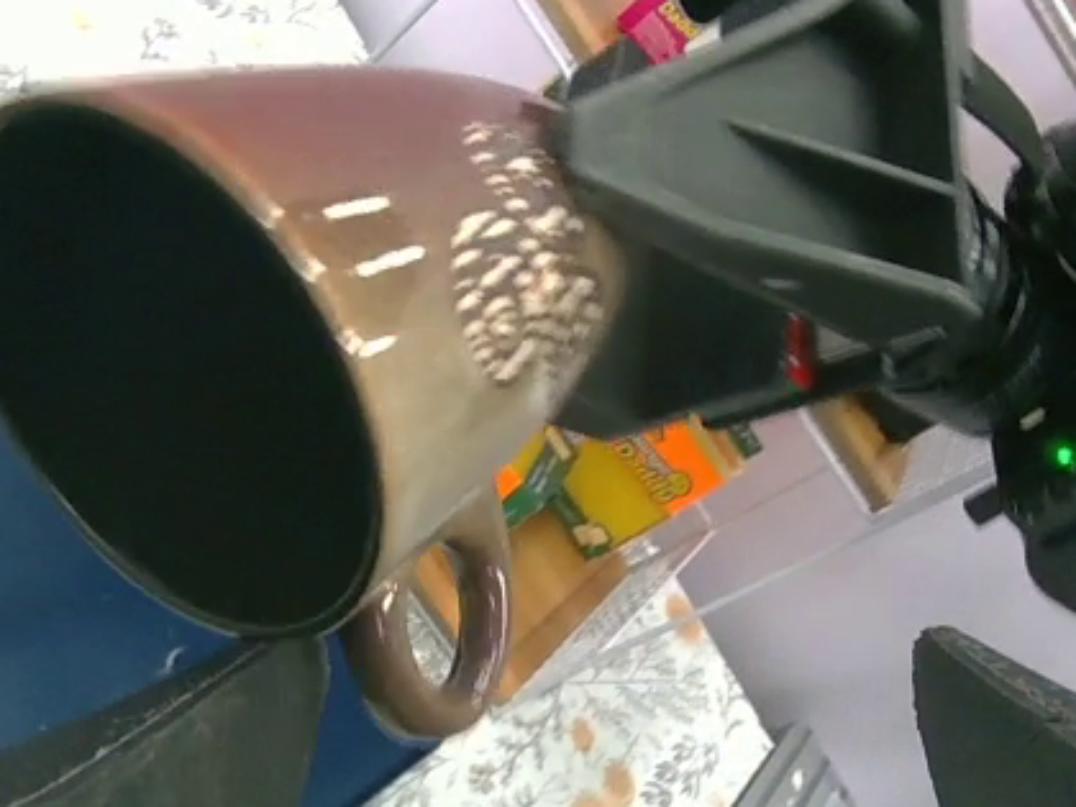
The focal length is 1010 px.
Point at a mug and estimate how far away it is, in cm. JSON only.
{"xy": [313, 398], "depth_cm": 14.9}
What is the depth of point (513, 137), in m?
0.131
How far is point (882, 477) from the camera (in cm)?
45.8
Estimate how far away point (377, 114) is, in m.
0.116
